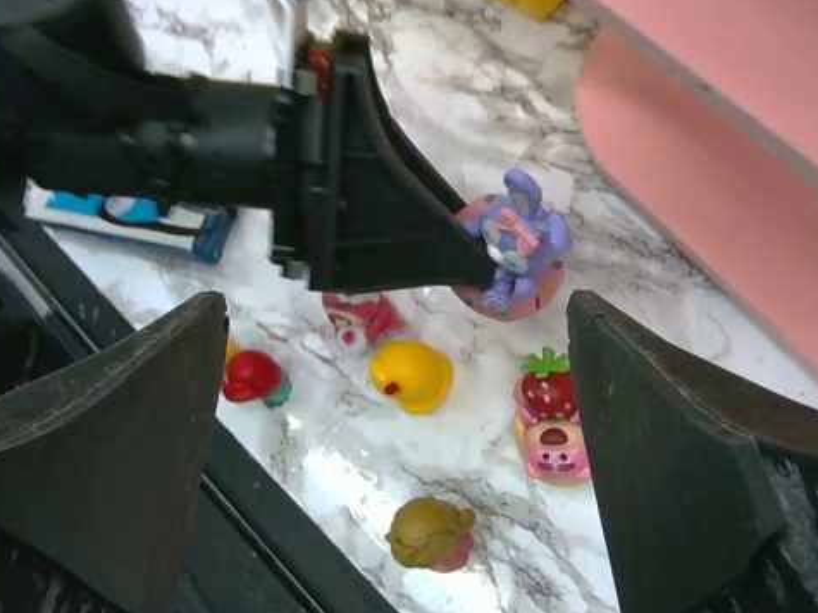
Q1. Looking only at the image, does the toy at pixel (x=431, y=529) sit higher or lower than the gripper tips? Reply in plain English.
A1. The toy at pixel (x=431, y=529) is lower in the image.

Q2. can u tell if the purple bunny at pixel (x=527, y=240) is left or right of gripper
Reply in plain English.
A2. Relative to the end effector, the purple bunny at pixel (x=527, y=240) falls on the right.

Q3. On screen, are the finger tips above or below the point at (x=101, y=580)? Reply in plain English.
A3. In the 2D image, the finger tips are above the point at (x=101, y=580).

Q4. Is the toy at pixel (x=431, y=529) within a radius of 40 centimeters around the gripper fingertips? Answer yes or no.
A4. yes

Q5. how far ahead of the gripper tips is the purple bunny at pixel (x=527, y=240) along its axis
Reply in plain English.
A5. Depth-wise, along the approach, the purple bunny at pixel (x=527, y=240) lies in front of the fingers by 10.3 centimeters.

